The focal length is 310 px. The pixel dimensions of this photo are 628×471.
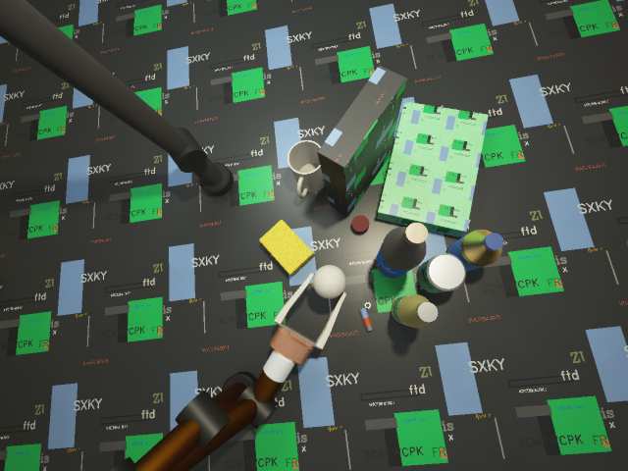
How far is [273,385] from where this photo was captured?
612 millimetres

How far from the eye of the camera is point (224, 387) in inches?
27.06

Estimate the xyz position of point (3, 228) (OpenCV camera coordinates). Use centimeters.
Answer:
(-88.0, -2.1, 89.1)

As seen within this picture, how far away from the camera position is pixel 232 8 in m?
0.961

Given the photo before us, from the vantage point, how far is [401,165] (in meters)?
0.725

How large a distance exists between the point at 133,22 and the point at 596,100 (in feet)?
4.341

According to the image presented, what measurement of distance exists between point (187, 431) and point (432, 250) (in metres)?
0.592

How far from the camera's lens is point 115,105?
0.471 meters

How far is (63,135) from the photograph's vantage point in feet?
3.068

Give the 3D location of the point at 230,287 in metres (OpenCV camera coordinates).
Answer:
(-0.206, 0.126, 0.771)

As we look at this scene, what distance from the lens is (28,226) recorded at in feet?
2.892

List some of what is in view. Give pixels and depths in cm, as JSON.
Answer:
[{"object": "box", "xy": [361, 140], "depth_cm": 50.3}, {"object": "bottle", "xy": [478, 248], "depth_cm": 57.4}, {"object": "sponge", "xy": [287, 247], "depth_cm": 73.2}, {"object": "can", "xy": [442, 274], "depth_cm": 61.0}]

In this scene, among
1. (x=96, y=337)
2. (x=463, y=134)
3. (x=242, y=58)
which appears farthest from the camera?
(x=242, y=58)

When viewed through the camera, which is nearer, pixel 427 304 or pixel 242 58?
pixel 427 304

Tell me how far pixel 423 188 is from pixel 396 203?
68 millimetres

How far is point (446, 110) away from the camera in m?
0.741

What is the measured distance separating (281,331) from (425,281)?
30.9 cm

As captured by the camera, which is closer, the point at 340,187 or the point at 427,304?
the point at 427,304
